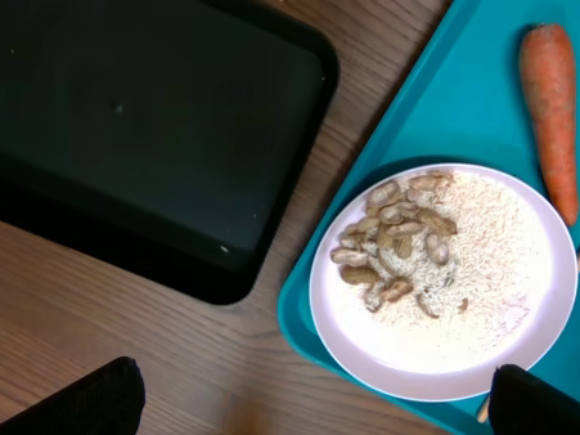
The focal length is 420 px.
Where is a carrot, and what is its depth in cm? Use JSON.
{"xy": [545, 55], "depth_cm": 23.8}
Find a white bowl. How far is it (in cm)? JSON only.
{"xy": [432, 386], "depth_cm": 32.7}
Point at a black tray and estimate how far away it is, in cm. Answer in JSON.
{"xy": [115, 116], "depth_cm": 28.5}
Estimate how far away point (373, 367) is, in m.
0.325
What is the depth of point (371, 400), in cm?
35.7
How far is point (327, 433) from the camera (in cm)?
37.1
